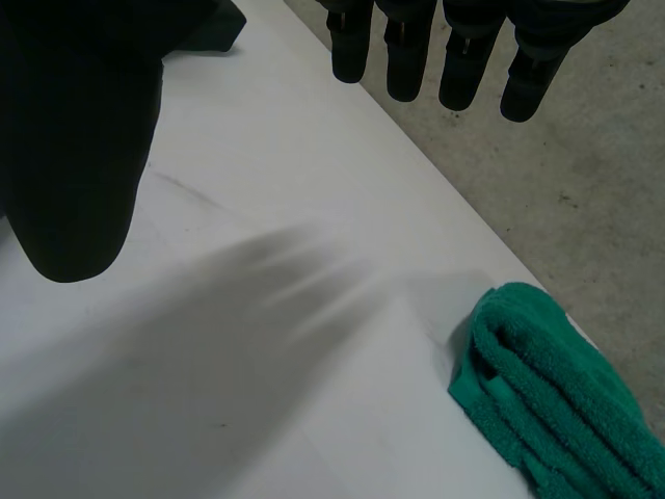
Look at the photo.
what's the gap in depth from the green towel at [551, 417] to point [329, 55]
Answer:
~441 mm
Which one is less deep in the scene, point [581, 148] or point [382, 181]?
Answer:
Point [382, 181]
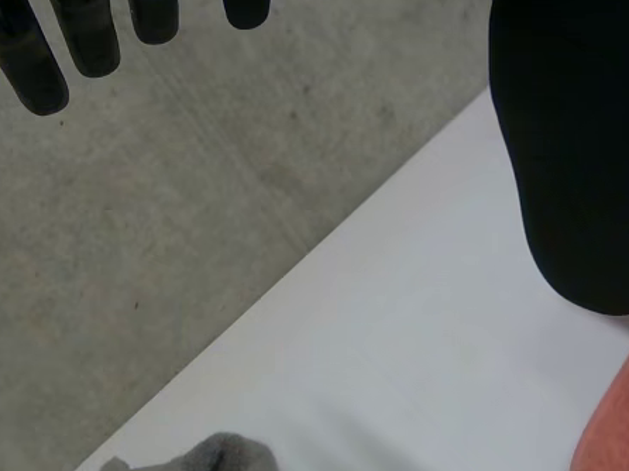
Which one is less deep in the scene, point [435, 181] or point [439, 420]?
Answer:
Point [439, 420]
